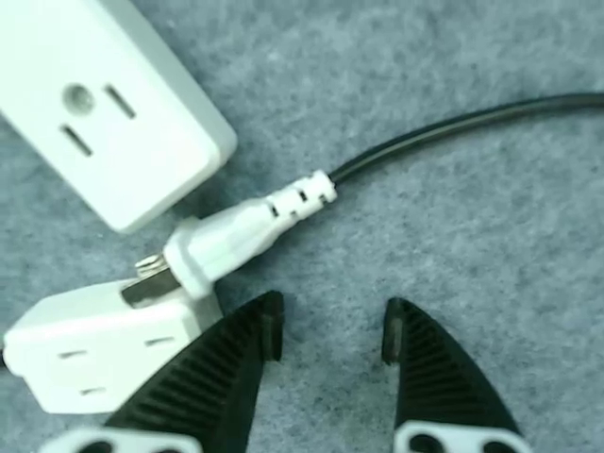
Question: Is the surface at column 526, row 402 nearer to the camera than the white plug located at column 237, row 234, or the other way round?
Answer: The white plug located at column 237, row 234.

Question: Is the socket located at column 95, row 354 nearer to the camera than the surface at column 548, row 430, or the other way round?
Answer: The socket located at column 95, row 354.

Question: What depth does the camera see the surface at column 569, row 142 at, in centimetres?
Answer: ~10.0 centimeters.

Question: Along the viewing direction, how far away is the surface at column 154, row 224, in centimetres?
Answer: ~10.8 centimeters.

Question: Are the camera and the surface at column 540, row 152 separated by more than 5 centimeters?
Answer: Yes.

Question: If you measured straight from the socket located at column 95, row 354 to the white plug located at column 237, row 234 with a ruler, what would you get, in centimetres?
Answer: ~4.7 centimeters.

